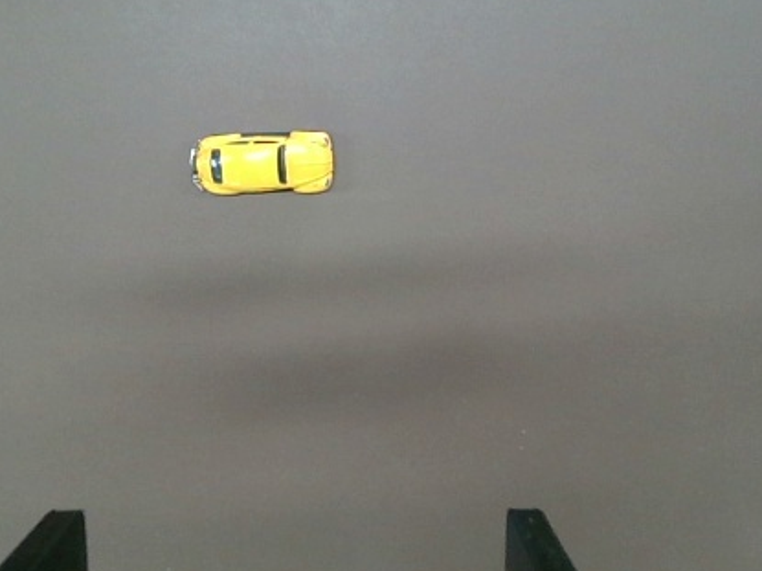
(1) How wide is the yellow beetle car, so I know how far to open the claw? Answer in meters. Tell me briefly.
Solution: The yellow beetle car is roughly 0.044 m across.
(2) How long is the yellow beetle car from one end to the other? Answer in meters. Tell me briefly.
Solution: The maximum extent of the yellow beetle car is roughly 0.109 m.
